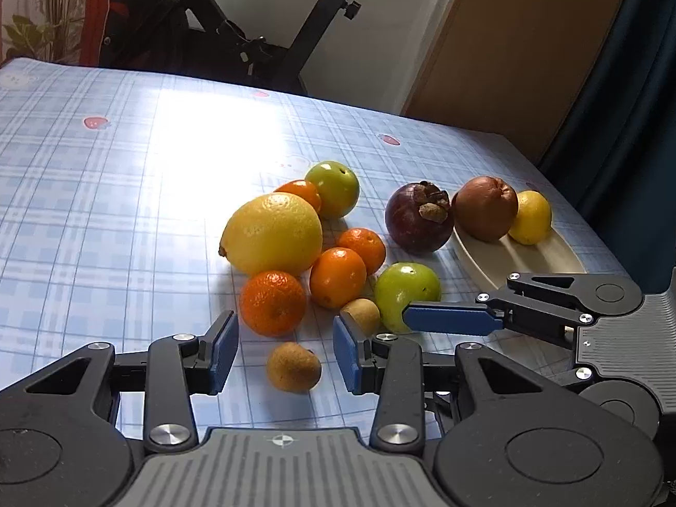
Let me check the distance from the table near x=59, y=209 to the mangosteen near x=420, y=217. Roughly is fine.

About 27 centimeters apart.

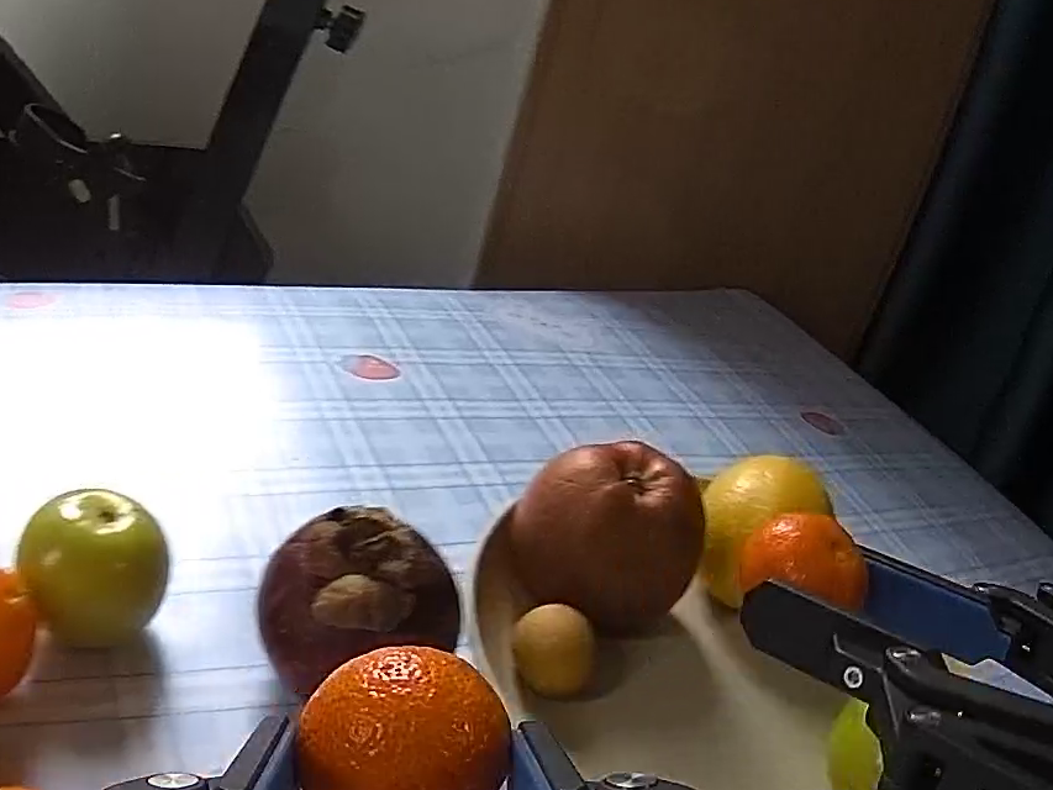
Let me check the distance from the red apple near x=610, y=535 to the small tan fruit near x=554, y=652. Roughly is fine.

About 4 centimeters apart.

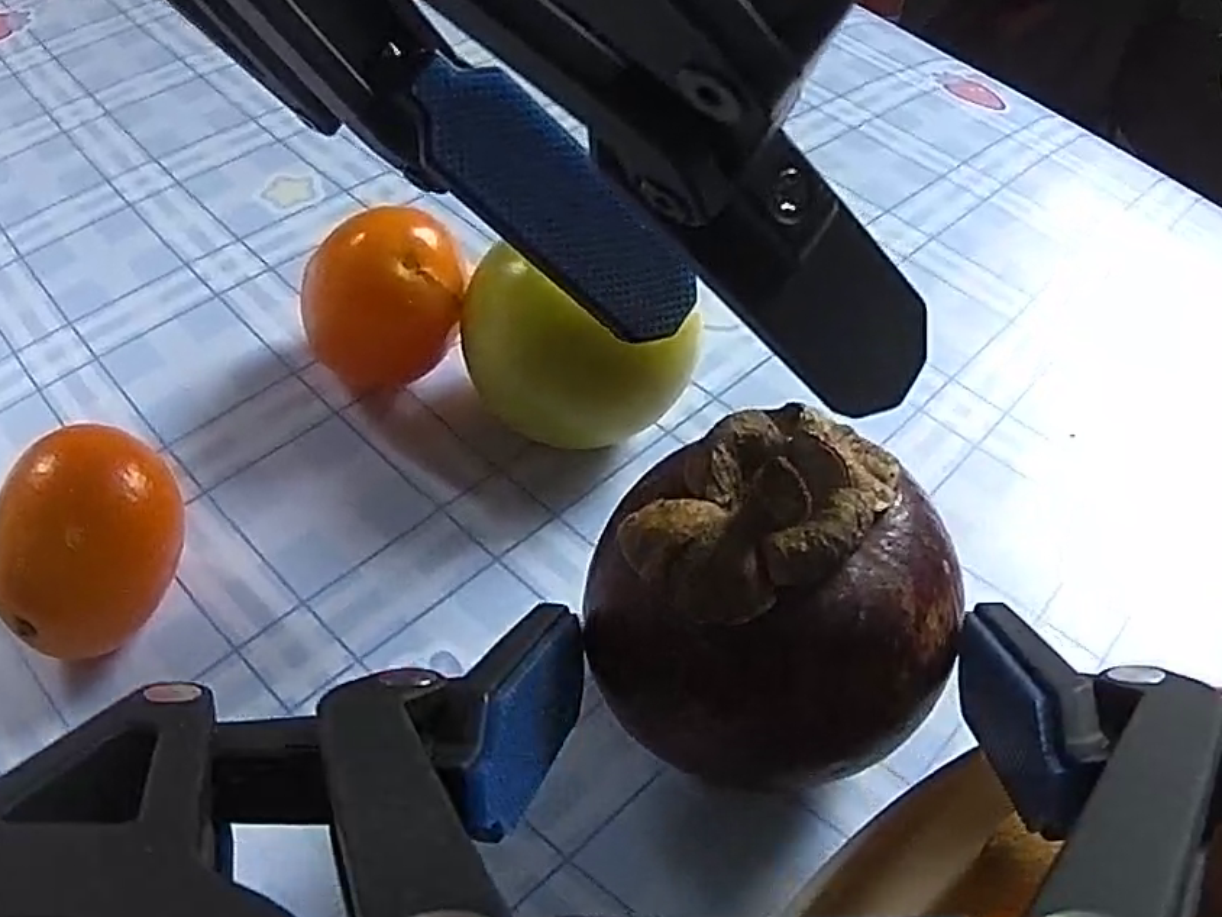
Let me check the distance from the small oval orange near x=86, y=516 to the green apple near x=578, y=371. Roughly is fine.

About 9 centimeters apart.

